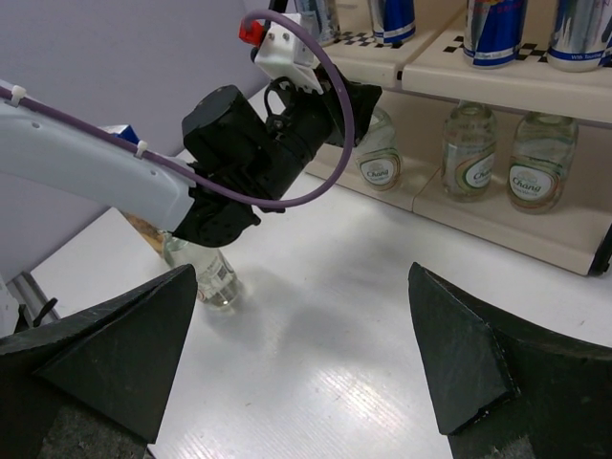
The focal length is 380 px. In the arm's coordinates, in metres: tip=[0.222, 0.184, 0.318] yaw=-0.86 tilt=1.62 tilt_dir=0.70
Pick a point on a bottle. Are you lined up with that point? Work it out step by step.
Bottle: at (547, 138)
Spot straight below the gripper: (396, 452)
Error right in the picture ~ 0.216 m
Error up in the picture ~ 0.263 m
Picture right, in the arm's axes = (cos(yaw), sin(yaw)) = (cos(-0.86), sin(-0.86)) = (0.652, -0.758)
Picture up, in the arm's axes = (-sin(yaw), cos(yaw)) = (0.758, 0.652)
Move = error right * picture right + error up * picture up = 0.216 * (0.652, -0.758) + 0.263 * (0.758, 0.652) = (0.340, 0.008) m
Target = tip + move = (0.222, 0.184) + (0.340, 0.008) = (0.562, 0.192) m
Length of the move = sqrt(0.340**2 + 0.008**2) = 0.340 m
Lined up (within 0.02 m)? 0.340 >= 0.02, so no
